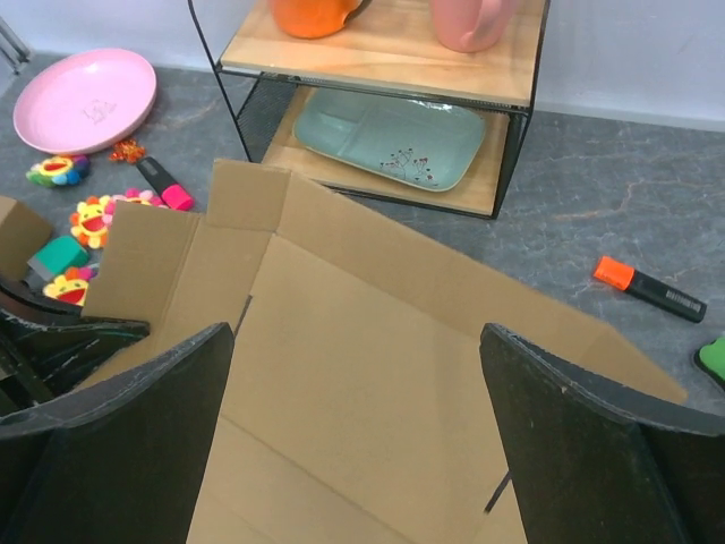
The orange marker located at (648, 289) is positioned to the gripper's right.
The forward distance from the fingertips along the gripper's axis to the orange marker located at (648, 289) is 19 centimeters.
